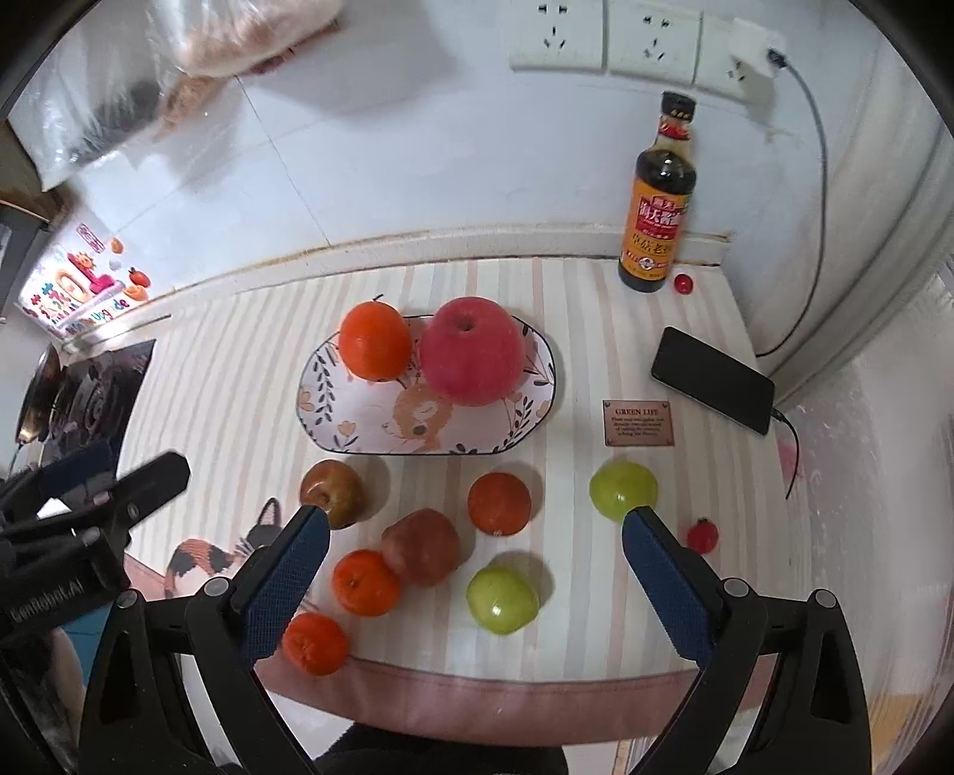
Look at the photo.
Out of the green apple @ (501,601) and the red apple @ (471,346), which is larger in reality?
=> The red apple
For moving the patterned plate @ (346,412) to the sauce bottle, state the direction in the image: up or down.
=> Up
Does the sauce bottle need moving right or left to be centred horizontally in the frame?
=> Left
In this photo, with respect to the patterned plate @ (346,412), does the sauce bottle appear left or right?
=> Right
